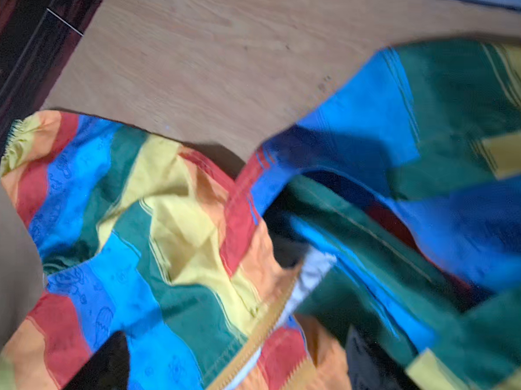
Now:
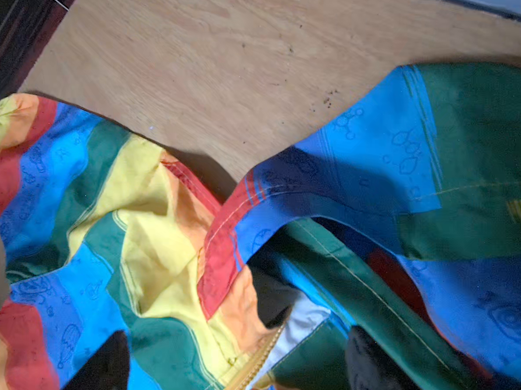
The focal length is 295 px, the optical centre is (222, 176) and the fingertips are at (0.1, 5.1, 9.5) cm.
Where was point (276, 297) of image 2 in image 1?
[289, 252]
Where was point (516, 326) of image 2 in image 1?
[485, 241]
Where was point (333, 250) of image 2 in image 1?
[334, 204]
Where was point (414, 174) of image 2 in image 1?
[397, 134]
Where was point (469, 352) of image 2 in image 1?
[451, 269]
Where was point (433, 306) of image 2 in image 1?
[419, 237]
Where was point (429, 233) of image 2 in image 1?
[412, 178]
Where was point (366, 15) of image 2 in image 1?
[350, 12]
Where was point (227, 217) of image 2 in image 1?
[243, 184]
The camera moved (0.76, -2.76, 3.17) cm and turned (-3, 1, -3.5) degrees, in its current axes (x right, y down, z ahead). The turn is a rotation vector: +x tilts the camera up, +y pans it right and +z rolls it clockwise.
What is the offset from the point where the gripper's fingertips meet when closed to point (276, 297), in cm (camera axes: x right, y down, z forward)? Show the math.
In image 1: (289, 252)
Lens distortion: small
Corrected for the turn = (289, 252) rotated by (3, -1, 3.5) degrees = (279, 239)
Parallax in y = 239 - 297 = -58 px
Pixels from centre = 239 - 176 = 63 px
Depth = (focal length * move down - pixels from centre * move ahead) / parallax = (295 * (-2.76) - 63 * 3.17) / (-58) = (-814.2 - 199.71) / (-58) = -1013.91 / (-58) = 17.5 cm
Right of the camera: about 3.2 cm
Down from the camera: about 6.7 cm
Offset = (right, down, depth) - fingertips = (3.2, 6.7, 17.5) - (0.1, 5.1, 9.5) = (3.1, 1.6, 8.0) cm
Would the fingertips close on that exact spot? no
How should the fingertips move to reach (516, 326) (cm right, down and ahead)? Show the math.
In image 1: (485, 241)
Lens distortion: small
Corrected for the turn = (485, 241) rotated by (3, -1, 3.5) degrees = (469, 239)
Parallax in y = 239 - 326 = -87 px
Pixels from centre = 239 - 176 = 63 px
Depth = (focal length * move down - pixels from centre * move ahead) / parallax = (295 * (-2.76) - 63 * 3.17) / (-87) = (-814.2 - 199.71) / (-87) = -1013.91 / (-87) = 11.7 cm
Right of the camera: about 11.7 cm
Down from the camera: about 5.5 cm
Offset = (right, down, depth) - fingertips = (11.7, 5.5, 11.7) - (0.1, 5.1, 9.5) = (11.6, 0.4, 2.2) cm
Would the fingertips close on that exact spot? no
